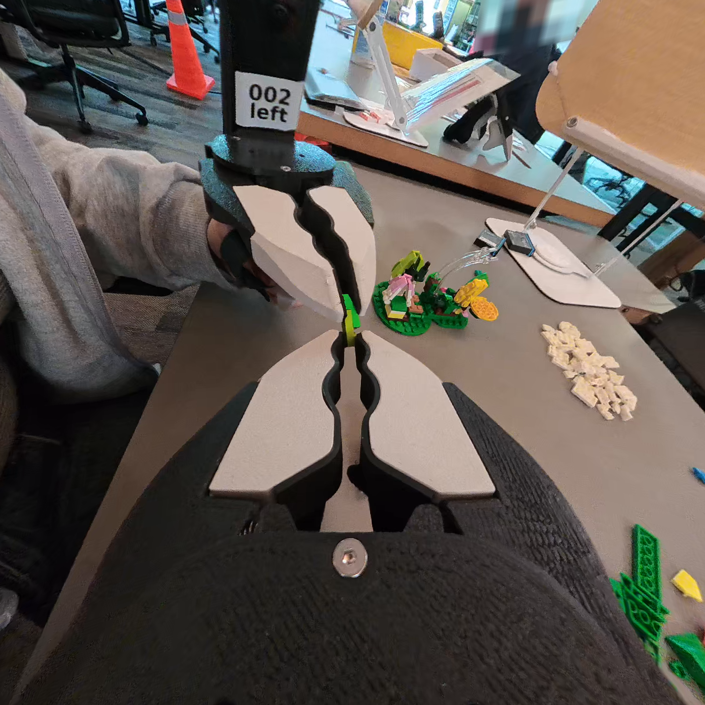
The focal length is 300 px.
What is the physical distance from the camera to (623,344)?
1.320 feet

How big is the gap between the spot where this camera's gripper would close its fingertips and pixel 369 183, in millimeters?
464

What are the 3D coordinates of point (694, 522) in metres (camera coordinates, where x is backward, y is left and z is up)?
(-0.250, -0.290, -0.144)

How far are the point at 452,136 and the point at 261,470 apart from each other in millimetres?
804

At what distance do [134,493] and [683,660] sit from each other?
1.121ft

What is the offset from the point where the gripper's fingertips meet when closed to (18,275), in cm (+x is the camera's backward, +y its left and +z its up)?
(-2.5, 19.0, 3.6)

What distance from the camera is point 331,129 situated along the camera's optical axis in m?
0.51

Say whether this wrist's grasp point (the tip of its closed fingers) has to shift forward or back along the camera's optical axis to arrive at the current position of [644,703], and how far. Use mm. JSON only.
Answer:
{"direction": "back", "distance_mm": 107}

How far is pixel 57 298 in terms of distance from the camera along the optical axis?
0.19 metres

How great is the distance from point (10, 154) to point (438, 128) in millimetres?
807

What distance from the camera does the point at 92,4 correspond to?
1507 millimetres

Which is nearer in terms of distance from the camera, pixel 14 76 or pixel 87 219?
pixel 87 219

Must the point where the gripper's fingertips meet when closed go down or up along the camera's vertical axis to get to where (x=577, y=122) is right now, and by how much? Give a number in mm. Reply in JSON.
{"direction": "up", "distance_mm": 298}

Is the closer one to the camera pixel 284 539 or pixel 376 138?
pixel 284 539

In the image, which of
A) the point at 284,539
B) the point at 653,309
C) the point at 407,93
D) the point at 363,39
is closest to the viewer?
the point at 284,539

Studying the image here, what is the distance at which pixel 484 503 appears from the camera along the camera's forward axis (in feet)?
0.20

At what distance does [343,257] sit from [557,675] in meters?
0.14

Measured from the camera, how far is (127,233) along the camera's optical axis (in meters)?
0.22

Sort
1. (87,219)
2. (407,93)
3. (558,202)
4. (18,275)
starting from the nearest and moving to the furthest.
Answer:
(18,275) → (87,219) → (558,202) → (407,93)

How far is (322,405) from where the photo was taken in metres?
0.09

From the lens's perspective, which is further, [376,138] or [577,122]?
[376,138]

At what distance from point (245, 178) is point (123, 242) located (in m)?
0.14

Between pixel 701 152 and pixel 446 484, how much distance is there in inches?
21.67

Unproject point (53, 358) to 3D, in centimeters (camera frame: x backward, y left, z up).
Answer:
(-21.3, 21.5, -0.4)

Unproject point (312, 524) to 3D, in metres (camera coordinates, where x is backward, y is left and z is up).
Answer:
(-0.176, 0.024, -0.102)

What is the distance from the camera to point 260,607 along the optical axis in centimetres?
4.4

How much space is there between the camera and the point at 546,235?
0.57 m
